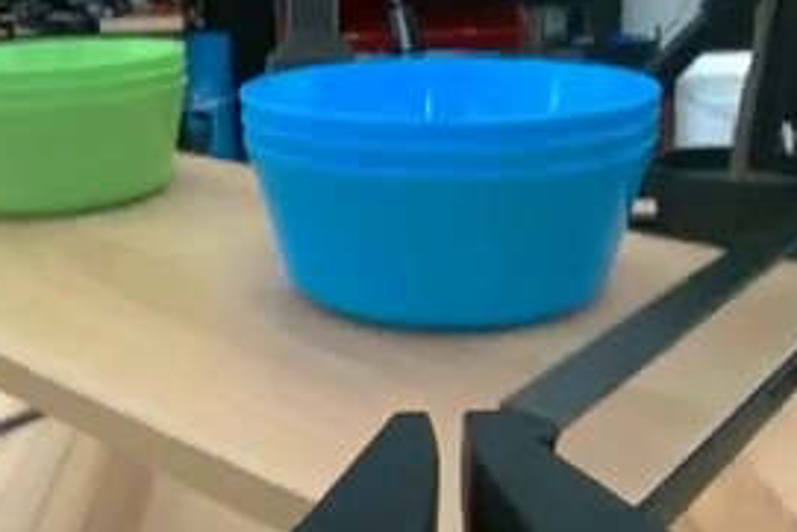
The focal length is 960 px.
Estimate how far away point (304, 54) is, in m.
0.72
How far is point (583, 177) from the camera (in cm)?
23.6
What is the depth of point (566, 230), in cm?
24.3
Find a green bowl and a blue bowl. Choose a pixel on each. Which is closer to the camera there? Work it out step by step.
Green bowl: at (16, 166), depth ≈ 36.2 cm
Blue bowl: at (422, 248), depth ≈ 23.5 cm
Comparison: 23.5 < 36.2
Closer: blue bowl
